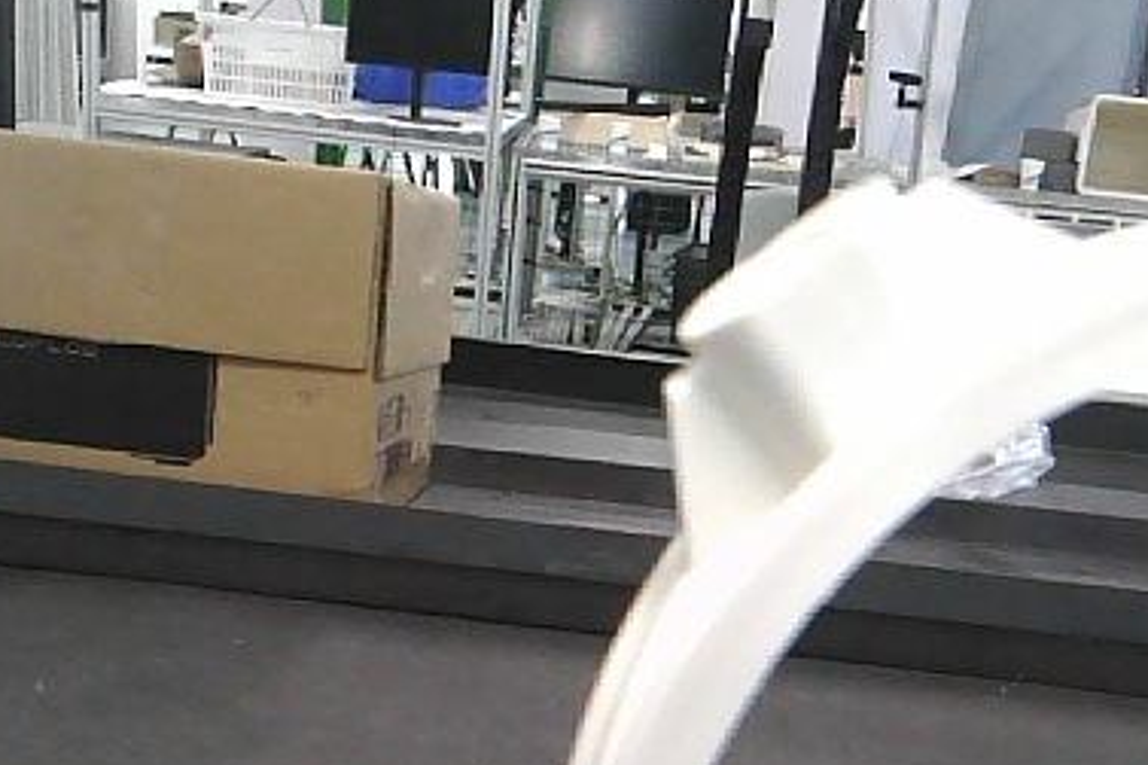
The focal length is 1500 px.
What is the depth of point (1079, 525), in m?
1.245
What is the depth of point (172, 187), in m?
0.975
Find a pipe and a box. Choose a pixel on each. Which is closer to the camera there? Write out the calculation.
Pipe: pixel (823, 397), depth ~ 9.8 cm
Box: pixel (47, 294), depth ~ 99.5 cm
Comparison: 9.8 < 99.5
Closer to the camera: pipe
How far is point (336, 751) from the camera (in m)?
0.832
